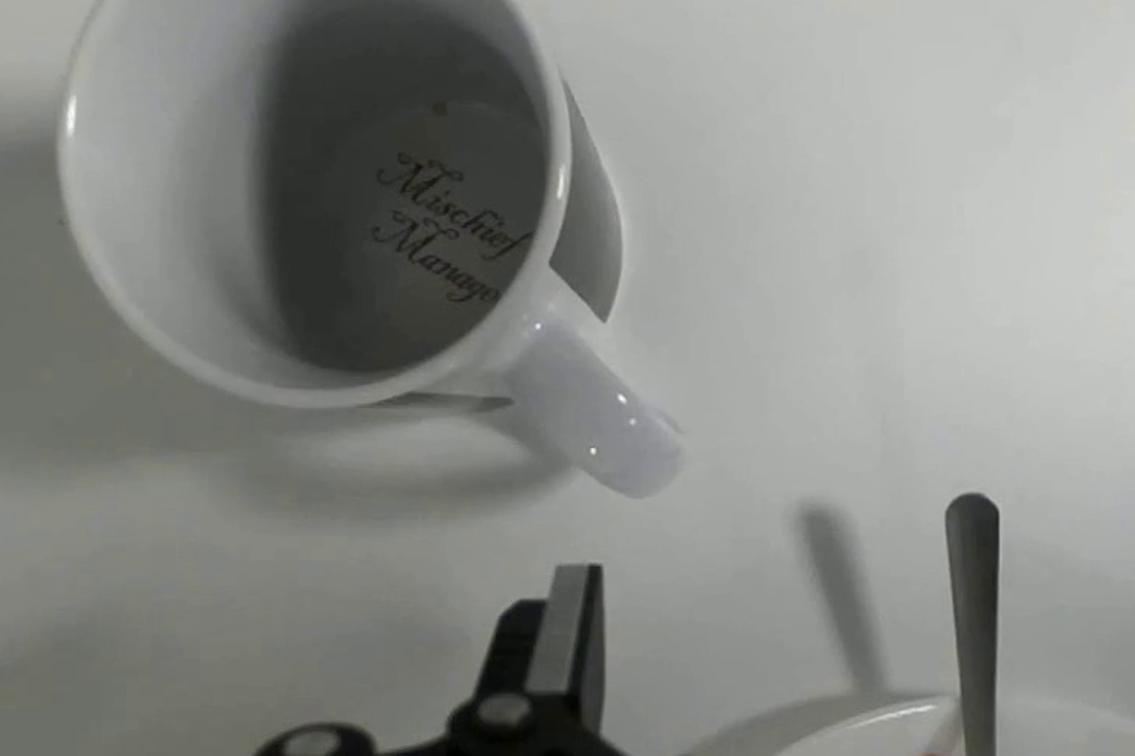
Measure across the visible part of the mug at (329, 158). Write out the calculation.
Actual size ≈ 12.4 cm
Edges: (66, 92), (621, 232)
Apparent size = sqrt((621 - 66)^2 + (232 - 92)^2) = 572 px
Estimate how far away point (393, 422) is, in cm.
29.1
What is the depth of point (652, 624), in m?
0.29
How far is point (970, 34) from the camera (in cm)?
28.2
